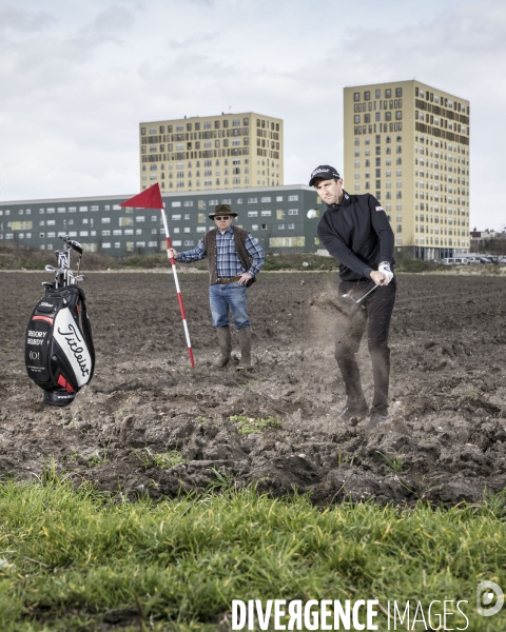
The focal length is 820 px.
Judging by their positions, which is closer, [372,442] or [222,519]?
[222,519]

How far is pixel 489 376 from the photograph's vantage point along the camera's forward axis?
9.76 m

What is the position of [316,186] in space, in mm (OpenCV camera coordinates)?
(572, -1159, 7340)

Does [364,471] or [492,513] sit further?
[364,471]

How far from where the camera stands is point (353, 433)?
6836 mm

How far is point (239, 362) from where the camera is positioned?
1122 cm

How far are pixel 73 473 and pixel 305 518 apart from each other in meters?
2.02

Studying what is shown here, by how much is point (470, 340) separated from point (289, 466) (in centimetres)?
842

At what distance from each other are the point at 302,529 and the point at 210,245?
281 inches

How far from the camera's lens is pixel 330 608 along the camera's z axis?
355cm

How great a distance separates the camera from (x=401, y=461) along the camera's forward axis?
5820 mm

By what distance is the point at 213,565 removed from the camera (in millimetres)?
3859

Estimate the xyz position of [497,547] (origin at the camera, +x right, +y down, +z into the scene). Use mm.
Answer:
(1206, 1144, 4043)

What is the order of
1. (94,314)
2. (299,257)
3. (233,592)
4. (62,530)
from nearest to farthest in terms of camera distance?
(233,592) → (62,530) → (94,314) → (299,257)

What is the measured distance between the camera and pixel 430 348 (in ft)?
38.7

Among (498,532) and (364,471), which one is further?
(364,471)

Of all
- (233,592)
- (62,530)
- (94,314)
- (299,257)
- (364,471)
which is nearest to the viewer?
(233,592)

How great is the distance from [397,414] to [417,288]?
25501 mm

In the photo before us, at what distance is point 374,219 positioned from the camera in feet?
24.0

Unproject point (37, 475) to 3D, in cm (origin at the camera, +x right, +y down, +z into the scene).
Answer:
(-151, 111, 571)

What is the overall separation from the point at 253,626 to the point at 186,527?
0.94 meters

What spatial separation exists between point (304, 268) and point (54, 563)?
176 ft

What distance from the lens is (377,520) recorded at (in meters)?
4.30
